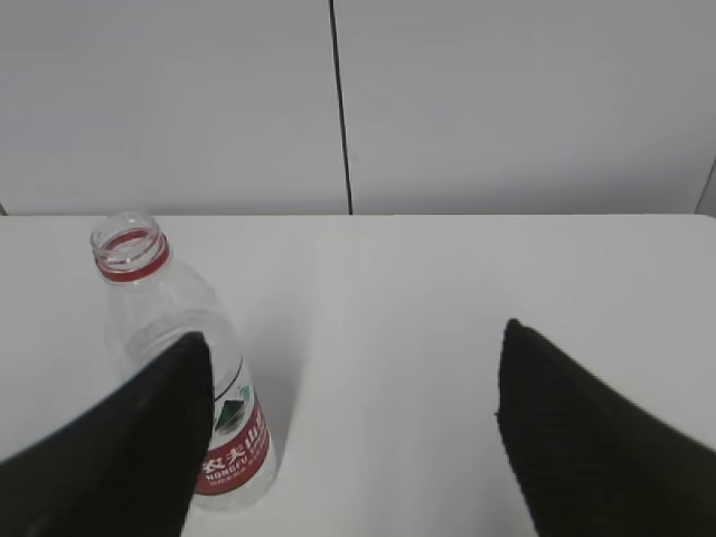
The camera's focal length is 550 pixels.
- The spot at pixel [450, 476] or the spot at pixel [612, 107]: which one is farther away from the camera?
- The spot at pixel [612, 107].
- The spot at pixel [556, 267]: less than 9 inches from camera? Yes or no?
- No.
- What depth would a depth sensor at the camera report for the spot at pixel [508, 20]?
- 18.4 inches.
